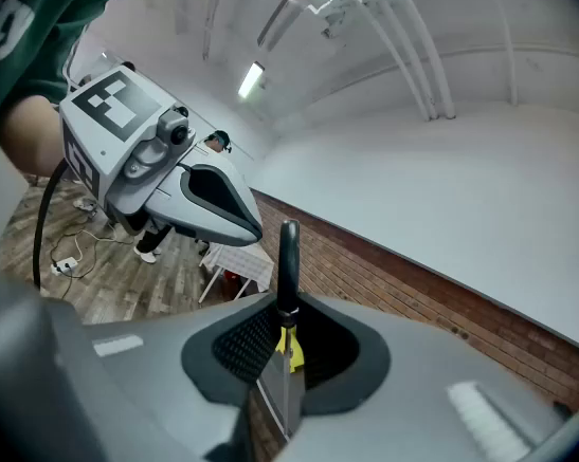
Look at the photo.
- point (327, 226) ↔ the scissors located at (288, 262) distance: 1.7 metres
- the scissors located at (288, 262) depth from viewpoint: 0.1 metres
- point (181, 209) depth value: 0.1 metres
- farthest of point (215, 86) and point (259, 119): point (259, 119)
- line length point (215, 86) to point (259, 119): 1.5 metres
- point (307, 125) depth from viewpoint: 3.1 metres
